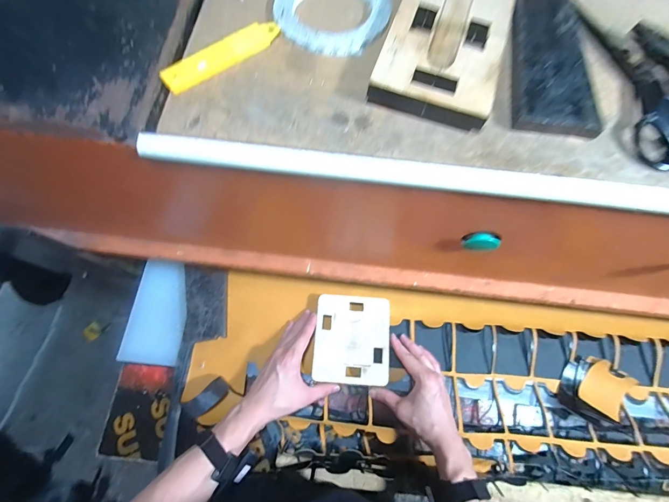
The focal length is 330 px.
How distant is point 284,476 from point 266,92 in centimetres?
50.7

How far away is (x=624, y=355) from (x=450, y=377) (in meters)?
0.331

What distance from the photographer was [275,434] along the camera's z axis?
53.0 centimetres

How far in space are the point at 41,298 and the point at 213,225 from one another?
1.389 meters

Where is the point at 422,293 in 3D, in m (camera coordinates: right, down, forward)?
(0.151, 0.073, 0.566)

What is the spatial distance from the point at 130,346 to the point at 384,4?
64.7 centimetres

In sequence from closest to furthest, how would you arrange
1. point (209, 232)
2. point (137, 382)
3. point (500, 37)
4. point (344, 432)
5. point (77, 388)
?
point (500, 37) < point (344, 432) < point (137, 382) < point (209, 232) < point (77, 388)

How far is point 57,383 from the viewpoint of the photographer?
141.6 centimetres

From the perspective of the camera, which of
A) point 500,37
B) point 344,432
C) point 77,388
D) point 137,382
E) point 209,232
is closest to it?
point 500,37

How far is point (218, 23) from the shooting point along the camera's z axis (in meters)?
0.350

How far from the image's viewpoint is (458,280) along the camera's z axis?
1.692ft

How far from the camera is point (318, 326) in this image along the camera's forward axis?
567 millimetres

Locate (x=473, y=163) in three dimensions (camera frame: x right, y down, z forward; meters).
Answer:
(0.126, -0.079, 0.297)

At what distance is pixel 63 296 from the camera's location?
4.914 ft

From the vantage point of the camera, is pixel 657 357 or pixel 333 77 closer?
pixel 333 77

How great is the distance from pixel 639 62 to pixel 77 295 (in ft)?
6.242

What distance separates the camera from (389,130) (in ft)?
1.003

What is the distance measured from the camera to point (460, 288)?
0.524m

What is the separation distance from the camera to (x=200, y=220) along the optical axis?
2.355 feet

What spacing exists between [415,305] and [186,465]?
41.2 cm

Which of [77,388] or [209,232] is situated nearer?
[209,232]

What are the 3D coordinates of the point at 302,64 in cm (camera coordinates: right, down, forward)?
(-3.2, -18.9, 33.1)

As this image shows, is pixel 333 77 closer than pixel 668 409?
Yes
